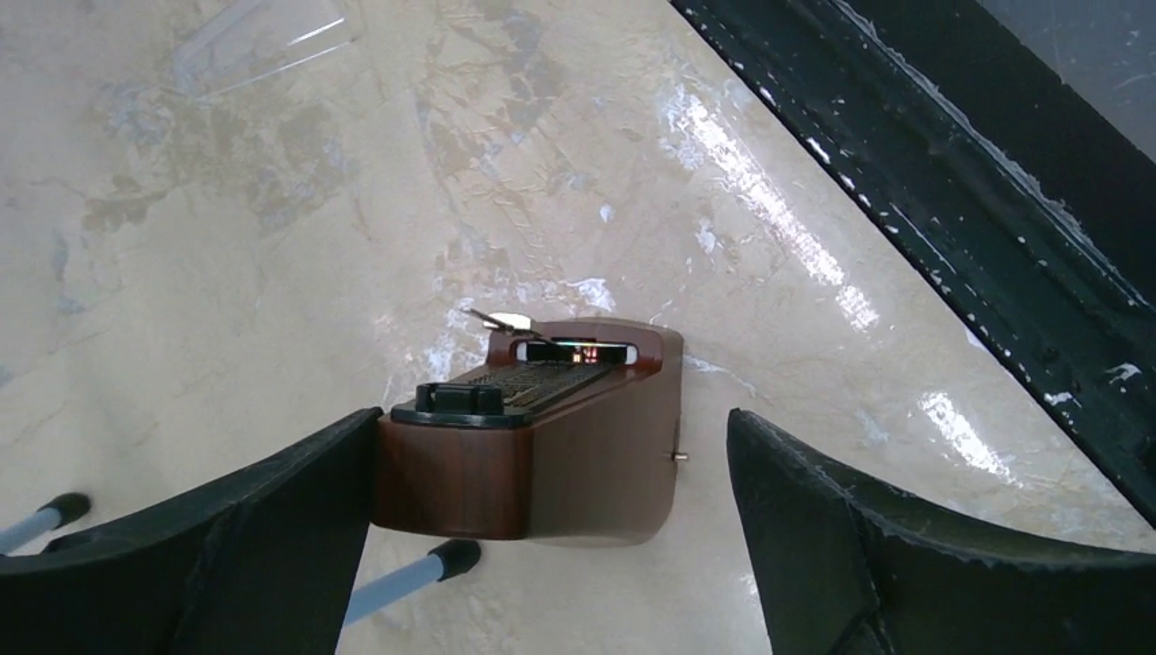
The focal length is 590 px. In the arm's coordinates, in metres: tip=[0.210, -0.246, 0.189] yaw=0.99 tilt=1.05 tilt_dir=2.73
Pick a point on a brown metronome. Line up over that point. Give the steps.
Brown metronome: at (528, 449)
Spot straight below the gripper: (555, 428)
Gap right in the picture ≈ 0.000 m
Gap up in the picture ≈ -0.005 m
Picture right, in the arm's axes = (cos(yaw), sin(yaw)) = (cos(0.99), sin(0.99)) = (0.549, 0.836)
Picture up, in the arm's axes = (-sin(yaw), cos(yaw)) = (-0.836, 0.549)
Move = gap right × picture right + gap up × picture up = 0.000 × (0.549, 0.836) + (-0.005) × (-0.836, 0.549) = (0.004, -0.003) m
New position = tip + move = (0.210, -0.246) + (0.004, -0.003) = (0.214, -0.249) m
Length of the move = √(0.004² + (-0.003)²) = 0.005 m
Lined up before moving (within 0.02 m)? 0.005 < 0.02, so yes
